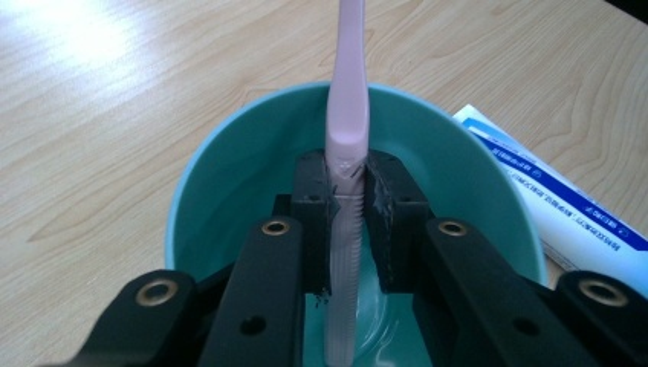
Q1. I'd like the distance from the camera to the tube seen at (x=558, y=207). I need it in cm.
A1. Around 17.5 centimetres.

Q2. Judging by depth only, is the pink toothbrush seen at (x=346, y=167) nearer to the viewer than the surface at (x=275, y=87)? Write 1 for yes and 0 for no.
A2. 1

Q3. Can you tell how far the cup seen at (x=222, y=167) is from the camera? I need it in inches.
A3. Estimated at 4.1 inches.

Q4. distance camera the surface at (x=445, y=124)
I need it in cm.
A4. The surface at (x=445, y=124) sits about 9.5 centimetres away.

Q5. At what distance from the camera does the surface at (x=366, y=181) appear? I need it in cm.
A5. Estimated at 10.2 centimetres.

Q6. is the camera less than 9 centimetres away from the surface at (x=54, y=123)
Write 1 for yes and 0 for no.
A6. 0

